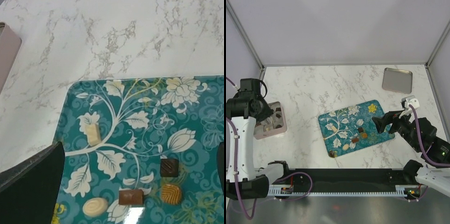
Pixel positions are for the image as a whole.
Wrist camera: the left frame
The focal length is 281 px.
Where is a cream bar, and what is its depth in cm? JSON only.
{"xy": [92, 134], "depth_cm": 47.3}
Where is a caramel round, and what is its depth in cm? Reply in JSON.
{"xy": [172, 192], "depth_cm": 38.9}
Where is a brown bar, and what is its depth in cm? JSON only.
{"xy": [130, 196], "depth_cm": 40.4}
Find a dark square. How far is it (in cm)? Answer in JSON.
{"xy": [170, 167], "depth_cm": 41.3}
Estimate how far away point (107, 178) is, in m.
0.443
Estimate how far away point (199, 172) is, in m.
0.409
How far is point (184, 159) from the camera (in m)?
0.424
